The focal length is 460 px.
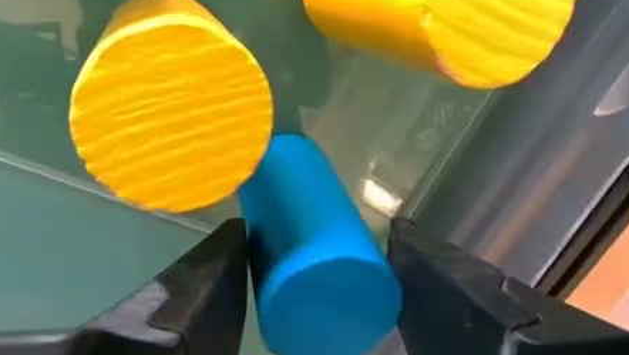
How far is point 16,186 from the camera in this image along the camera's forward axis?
0.414 ft

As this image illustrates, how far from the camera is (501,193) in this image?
166 millimetres

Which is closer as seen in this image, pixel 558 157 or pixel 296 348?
pixel 296 348

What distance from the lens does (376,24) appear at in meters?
0.090

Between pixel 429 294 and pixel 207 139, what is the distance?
0.154 feet

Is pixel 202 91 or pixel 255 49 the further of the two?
pixel 255 49

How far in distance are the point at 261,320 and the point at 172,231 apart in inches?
2.82

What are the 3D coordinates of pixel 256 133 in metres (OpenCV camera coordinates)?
(-0.009, -0.007, 0.073)

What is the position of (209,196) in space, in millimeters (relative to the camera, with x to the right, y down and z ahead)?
(-17, 3, 74)

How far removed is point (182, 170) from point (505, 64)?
5.6 centimetres

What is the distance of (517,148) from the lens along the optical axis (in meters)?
0.165

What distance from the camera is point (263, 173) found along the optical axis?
11.6 centimetres

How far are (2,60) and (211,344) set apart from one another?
9.5cm

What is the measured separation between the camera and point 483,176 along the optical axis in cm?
16.9

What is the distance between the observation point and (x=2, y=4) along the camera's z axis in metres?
0.107

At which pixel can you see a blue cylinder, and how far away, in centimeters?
(315, 255), 8.6 centimeters

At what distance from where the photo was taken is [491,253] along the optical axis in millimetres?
165

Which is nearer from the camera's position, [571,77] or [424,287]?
[424,287]
